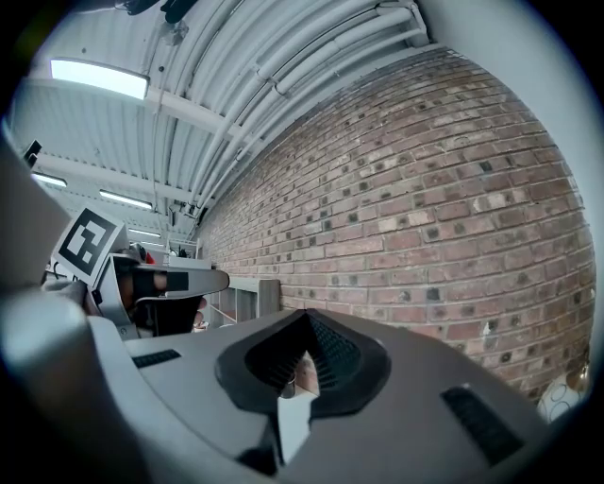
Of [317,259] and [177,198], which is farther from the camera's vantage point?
[177,198]

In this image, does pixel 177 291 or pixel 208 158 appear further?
pixel 208 158

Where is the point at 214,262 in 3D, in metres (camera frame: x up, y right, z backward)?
(-0.290, -1.193, -1.674)

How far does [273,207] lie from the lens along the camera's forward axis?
0.922 m

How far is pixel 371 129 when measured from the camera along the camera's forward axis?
0.529 metres

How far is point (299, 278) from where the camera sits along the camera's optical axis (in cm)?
66.4

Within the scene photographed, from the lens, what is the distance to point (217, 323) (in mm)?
1099

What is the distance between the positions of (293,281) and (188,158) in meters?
2.311

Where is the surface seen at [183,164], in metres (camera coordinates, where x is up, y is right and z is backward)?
(1.155, -1.859, -1.624)

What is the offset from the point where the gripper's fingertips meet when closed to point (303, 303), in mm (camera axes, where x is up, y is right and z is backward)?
(-239, -5, -517)

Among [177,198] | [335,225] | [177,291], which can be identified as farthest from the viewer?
[177,198]

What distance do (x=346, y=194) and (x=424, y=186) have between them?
29.2 centimetres

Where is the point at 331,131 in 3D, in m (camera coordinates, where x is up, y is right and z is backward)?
(0.612, 0.145, -0.690)

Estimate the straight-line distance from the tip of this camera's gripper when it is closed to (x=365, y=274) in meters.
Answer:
0.425

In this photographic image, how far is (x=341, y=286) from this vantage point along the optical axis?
0.520 meters

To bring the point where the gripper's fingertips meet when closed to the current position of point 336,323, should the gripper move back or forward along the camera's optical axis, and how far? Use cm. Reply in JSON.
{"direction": "back", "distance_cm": 2.6}

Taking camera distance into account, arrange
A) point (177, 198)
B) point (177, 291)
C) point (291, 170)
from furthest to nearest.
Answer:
1. point (177, 198)
2. point (291, 170)
3. point (177, 291)

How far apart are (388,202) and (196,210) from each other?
3047 mm

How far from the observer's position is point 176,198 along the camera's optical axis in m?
2.130

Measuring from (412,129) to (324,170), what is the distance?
44.2cm

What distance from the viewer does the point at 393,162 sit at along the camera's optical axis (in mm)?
453

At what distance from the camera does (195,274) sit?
12.4 centimetres

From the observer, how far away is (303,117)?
921mm

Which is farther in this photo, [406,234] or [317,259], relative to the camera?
[317,259]

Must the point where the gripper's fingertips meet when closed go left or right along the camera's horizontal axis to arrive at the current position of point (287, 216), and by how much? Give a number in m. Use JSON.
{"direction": "left", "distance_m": 0.100}

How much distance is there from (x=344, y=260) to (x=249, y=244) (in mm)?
788

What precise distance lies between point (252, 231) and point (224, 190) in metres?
1.383
